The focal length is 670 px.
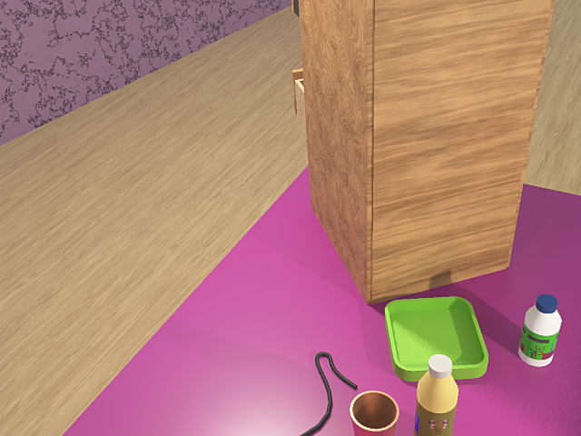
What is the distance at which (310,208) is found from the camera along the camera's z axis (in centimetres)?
145.1

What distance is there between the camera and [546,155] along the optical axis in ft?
8.95

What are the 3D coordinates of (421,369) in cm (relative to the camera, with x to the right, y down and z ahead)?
(20.5, 23.7, 105.1)

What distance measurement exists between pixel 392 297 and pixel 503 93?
40.7 cm

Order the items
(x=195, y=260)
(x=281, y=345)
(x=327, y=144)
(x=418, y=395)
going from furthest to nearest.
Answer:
1. (x=195, y=260)
2. (x=327, y=144)
3. (x=281, y=345)
4. (x=418, y=395)

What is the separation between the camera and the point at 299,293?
4.072 ft

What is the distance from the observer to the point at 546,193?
4.710 feet

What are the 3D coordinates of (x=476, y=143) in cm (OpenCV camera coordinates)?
(29.3, -11.7, 106.4)

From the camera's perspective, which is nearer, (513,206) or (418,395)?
(418,395)

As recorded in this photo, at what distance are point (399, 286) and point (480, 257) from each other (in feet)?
0.52

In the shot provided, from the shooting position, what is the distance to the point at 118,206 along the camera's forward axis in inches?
104.14

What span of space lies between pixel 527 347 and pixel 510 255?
231 mm

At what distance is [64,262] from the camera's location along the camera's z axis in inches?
94.11

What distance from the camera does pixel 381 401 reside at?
938 millimetres

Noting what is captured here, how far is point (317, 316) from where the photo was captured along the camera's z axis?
119.2cm

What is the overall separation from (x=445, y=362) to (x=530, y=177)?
6.291ft

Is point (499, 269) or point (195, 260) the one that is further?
point (195, 260)
